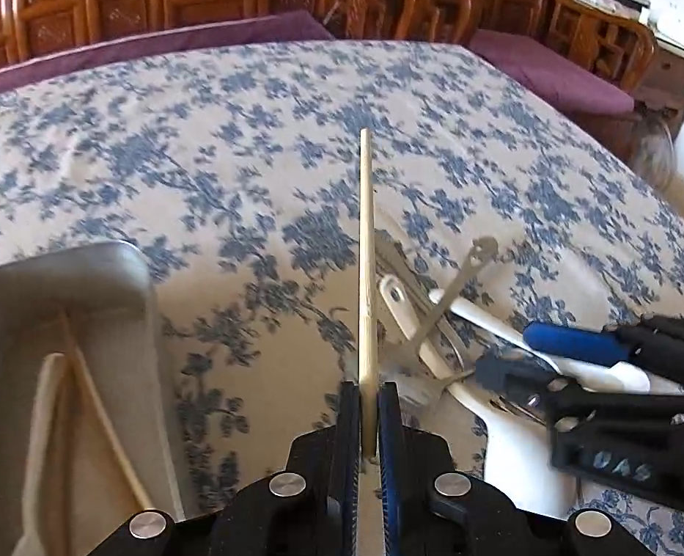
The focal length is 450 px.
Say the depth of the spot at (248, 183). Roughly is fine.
Approximately 36 cm.
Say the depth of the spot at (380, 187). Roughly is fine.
Approximately 37 cm.
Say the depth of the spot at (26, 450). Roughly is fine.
Approximately 18 cm.
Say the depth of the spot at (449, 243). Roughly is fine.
Approximately 33 cm.
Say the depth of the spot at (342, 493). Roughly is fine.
Approximately 8 cm.
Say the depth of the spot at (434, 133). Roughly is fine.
Approximately 45 cm.
